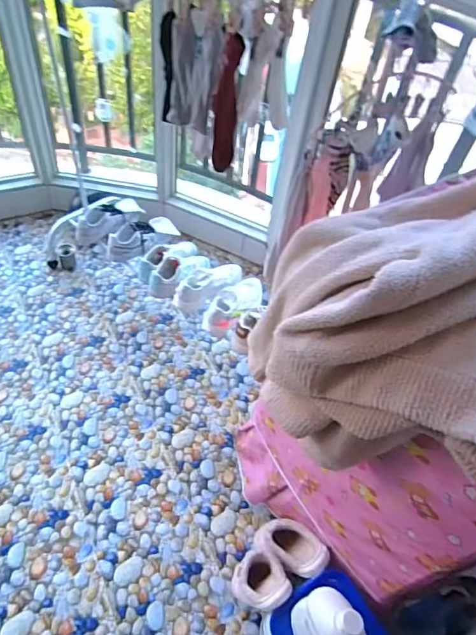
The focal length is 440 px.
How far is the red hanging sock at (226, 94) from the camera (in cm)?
107.0
